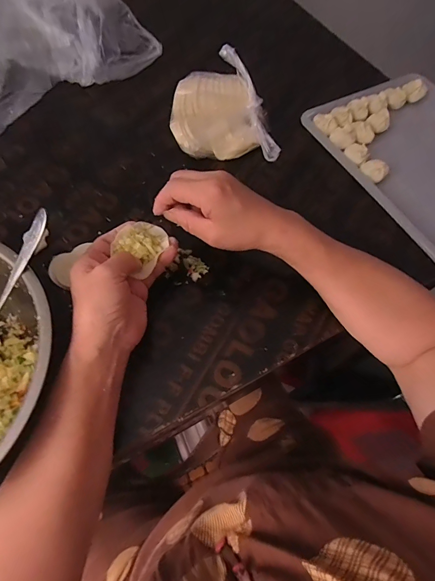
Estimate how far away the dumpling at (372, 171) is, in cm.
45.2
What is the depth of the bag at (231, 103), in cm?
46.9
